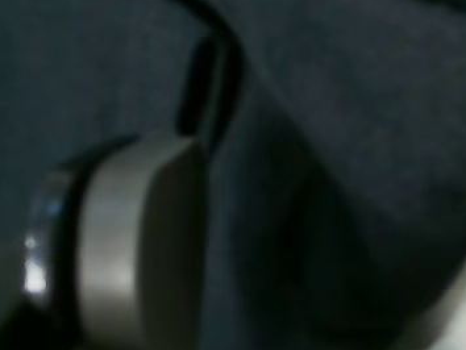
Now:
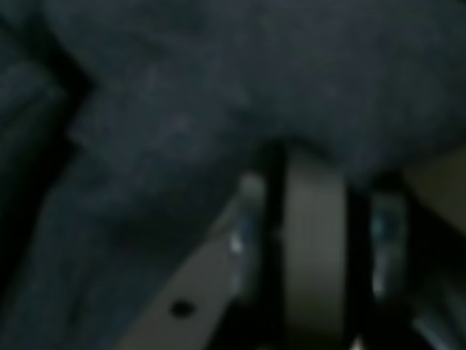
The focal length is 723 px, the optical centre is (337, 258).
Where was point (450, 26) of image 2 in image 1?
moved
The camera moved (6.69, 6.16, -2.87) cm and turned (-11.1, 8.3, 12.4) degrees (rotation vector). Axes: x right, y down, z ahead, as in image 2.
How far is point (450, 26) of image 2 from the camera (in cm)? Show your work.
In image 1: it moved, so can't triangulate
Depth by eye ≈ 10.7 cm
